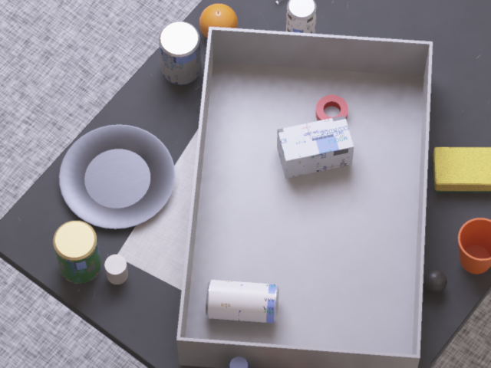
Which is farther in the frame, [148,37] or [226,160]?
[148,37]

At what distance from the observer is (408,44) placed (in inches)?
125.53

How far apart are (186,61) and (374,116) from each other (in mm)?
357

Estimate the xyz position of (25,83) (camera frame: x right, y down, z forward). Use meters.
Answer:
(-0.522, -0.238, 4.245)

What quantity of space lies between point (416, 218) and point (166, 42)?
0.545 meters

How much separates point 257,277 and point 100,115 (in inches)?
16.94

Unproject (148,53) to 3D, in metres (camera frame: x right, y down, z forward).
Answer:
(-0.232, -0.313, 4.280)

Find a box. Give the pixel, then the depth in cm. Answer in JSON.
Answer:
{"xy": [314, 146], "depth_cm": 314.6}

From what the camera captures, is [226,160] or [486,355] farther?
[486,355]

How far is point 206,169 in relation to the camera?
320.6cm

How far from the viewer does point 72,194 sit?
10.421 feet

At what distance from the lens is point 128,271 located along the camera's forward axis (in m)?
3.125

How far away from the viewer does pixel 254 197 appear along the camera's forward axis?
318.2cm

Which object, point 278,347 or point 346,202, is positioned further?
point 346,202

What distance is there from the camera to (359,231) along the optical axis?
3152 millimetres

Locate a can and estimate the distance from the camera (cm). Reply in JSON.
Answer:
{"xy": [242, 301], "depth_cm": 302.7}

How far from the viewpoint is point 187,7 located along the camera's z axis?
4335 millimetres

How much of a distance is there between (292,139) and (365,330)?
362 mm

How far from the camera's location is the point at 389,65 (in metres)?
3.263
